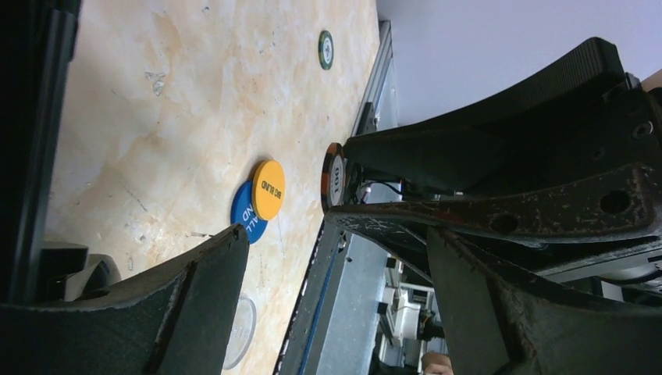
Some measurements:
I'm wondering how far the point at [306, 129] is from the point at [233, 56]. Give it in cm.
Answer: Just about 13.2 cm.
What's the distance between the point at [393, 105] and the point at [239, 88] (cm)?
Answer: The distance is about 59.2 cm.
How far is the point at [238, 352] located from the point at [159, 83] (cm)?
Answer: Estimated: 19.6 cm.
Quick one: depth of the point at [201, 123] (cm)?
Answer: Somewhere near 19.4 cm.
